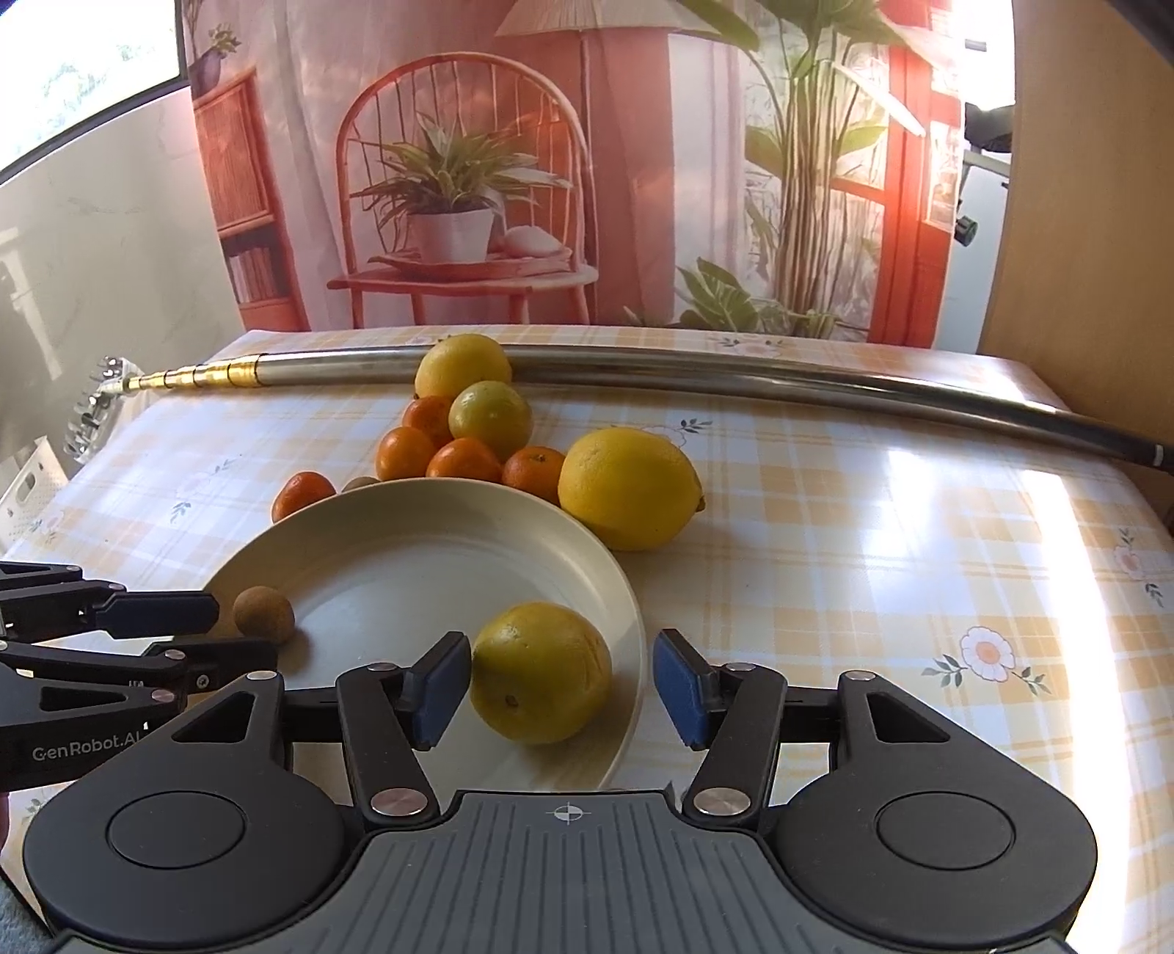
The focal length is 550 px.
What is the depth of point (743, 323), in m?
0.706
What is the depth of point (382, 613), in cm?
22.7
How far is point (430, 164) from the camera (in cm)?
66.1
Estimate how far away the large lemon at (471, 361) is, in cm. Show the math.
Actual span: about 5.8 cm
Endpoints: (415, 377), (504, 352)
Span in the image = sqrt((504 - 415)^2 + (377 - 352)^2) = 92 px
Depth = focal length * actual span / span in the image = 550 * 5.8 / 92 = 34.7 cm
